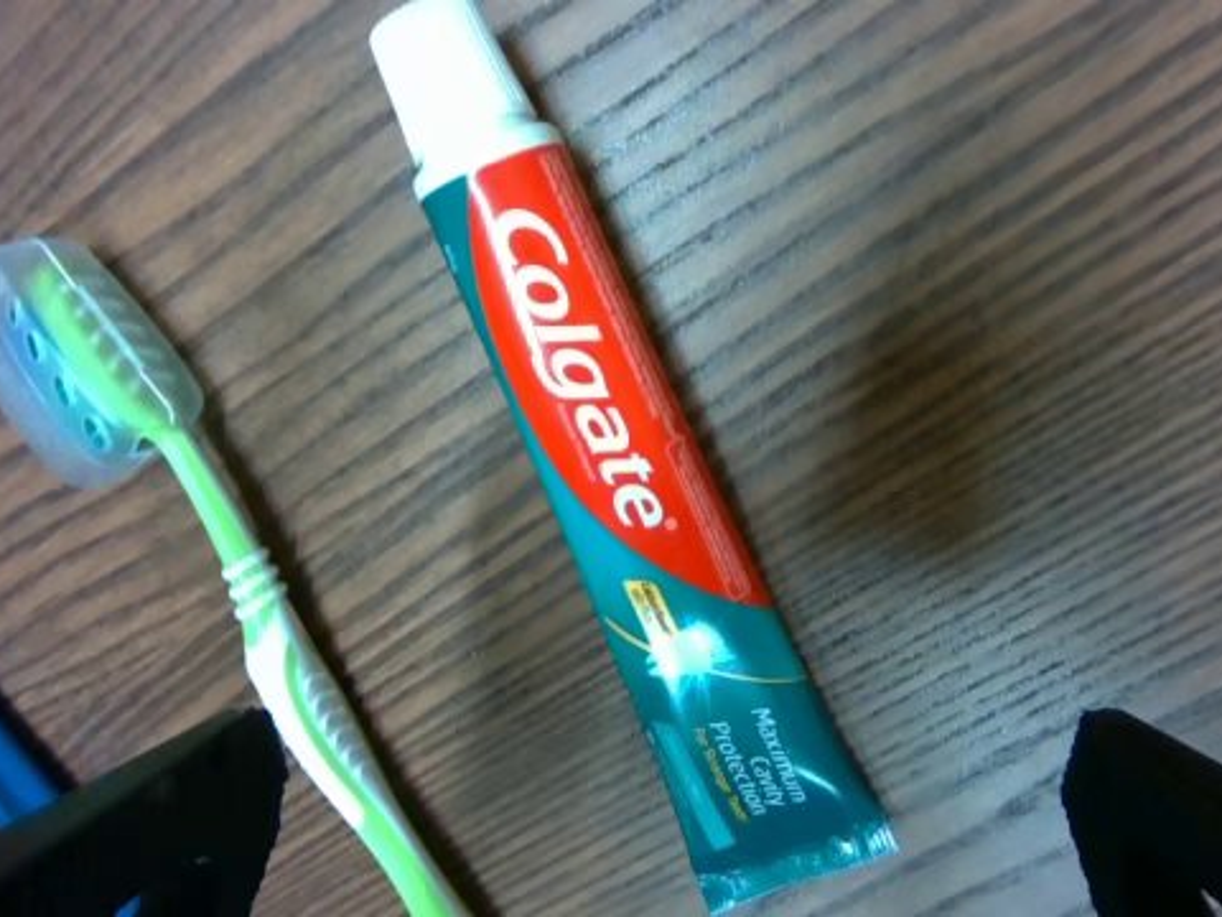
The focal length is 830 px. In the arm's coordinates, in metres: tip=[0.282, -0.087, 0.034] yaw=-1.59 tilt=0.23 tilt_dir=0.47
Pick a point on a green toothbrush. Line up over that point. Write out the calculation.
Green toothbrush: pixel (77, 365)
Going straight down, the gripper lands at: (683, 645)
Offset right in the image ≈ -0.095 m
Offset up in the image ≈ 0.040 m
Image right, in the arm's axes = (cos(yaw), sin(yaw)) = (cos(-1.59), sin(-1.59)) = (-0.019, -1.000)
Image up, in the arm's axes = (-sin(yaw), cos(yaw)) = (1.000, -0.019)
Move = offset right × image right + offset up × image up = -0.095 × (-0.019, -1.000) + 0.040 × (1.000, -0.019) = (0.042, 0.094) m
Target = tip + move = (0.282, -0.087) + (0.042, 0.094) = (0.324, 0.007) m
Length of the move = √(0.042² + 0.094²) = 0.103 m
Lined up before moving (within 0.02 m)? 0.103 ≥ 0.02, so no
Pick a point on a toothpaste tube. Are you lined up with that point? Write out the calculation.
Toothpaste tube: pixel (780, 813)
Going straight down, the gripper lands at: (683, 645)
Offset right in the image ≈ 0.016 m
Offset up in the image ≈ -0.031 m
Image right, in the arm's axes = (cos(yaw), sin(yaw)) = (cos(-1.59), sin(-1.59)) = (-0.019, -1.000)
Image up, in the arm's axes = (-sin(yaw), cos(yaw)) = (1.000, -0.019)
Move = offset right × image right + offset up × image up = 0.016 × (-0.019, -1.000) + (-0.031) × (1.000, -0.019) = (-0.031, -0.015) m
Target = tip + move = (0.282, -0.087) + (-0.031, -0.015) = (0.251, -0.102) m
Length of the move = √((-0.031)² + (-0.015)²) = 0.034 m
Lined up (within 0.02 m)? 0.034 ≥ 0.02, so no
